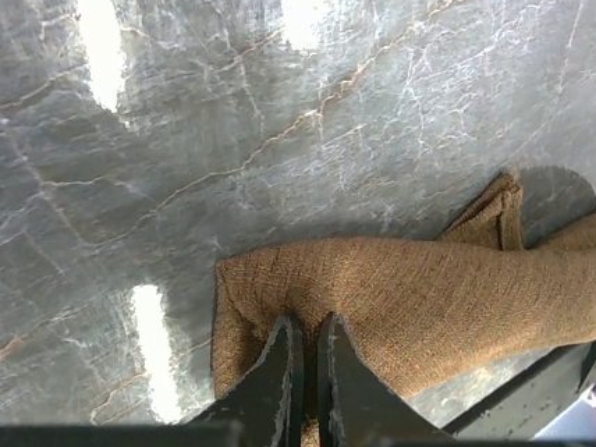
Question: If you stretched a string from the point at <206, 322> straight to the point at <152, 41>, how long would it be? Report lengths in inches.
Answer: 3.0 inches.

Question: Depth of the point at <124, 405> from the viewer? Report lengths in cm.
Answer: 14.8 centimetres.

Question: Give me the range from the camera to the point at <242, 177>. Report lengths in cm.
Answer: 13.3 centimetres.

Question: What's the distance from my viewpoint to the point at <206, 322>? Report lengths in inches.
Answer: 5.9 inches.

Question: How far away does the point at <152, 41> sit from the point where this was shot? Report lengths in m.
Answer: 0.104 metres.

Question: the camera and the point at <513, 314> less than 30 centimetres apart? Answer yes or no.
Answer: Yes.

